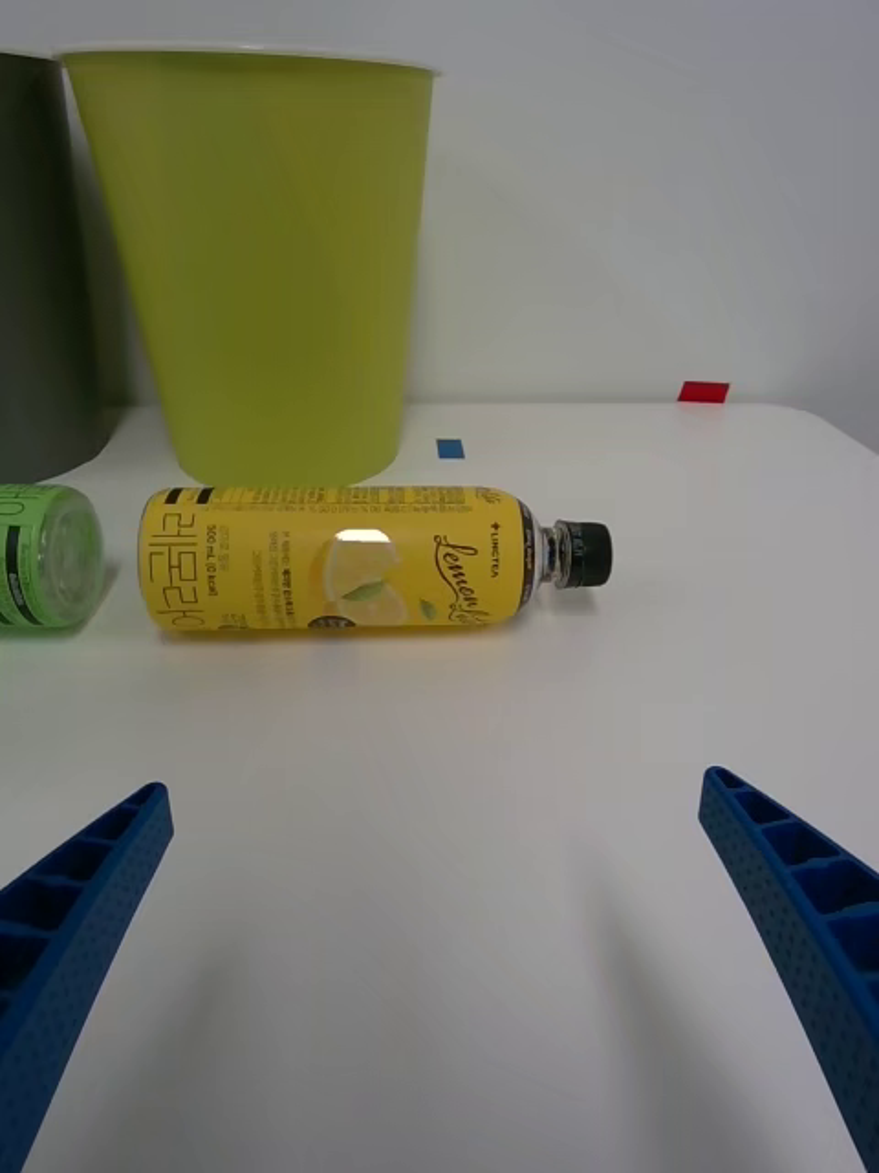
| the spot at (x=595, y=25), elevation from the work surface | 10.3 inches |
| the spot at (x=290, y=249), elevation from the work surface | 5.7 inches |
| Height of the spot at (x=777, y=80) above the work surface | 9.4 inches |
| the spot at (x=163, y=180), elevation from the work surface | 6.9 inches |
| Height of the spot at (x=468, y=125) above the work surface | 8.0 inches |
